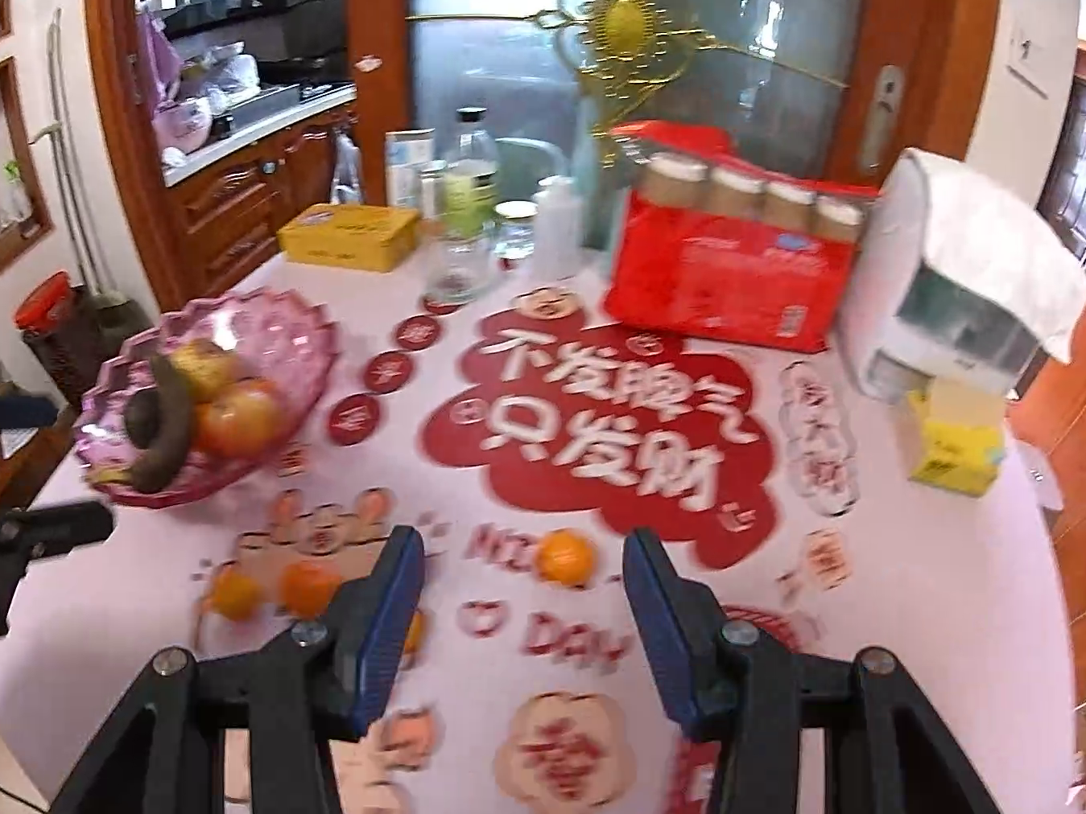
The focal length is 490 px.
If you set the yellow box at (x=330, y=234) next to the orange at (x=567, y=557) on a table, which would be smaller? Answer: the orange
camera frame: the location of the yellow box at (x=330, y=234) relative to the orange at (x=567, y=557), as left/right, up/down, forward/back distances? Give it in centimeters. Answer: 28.6 cm left; 33.2 cm up; 27.7 cm forward
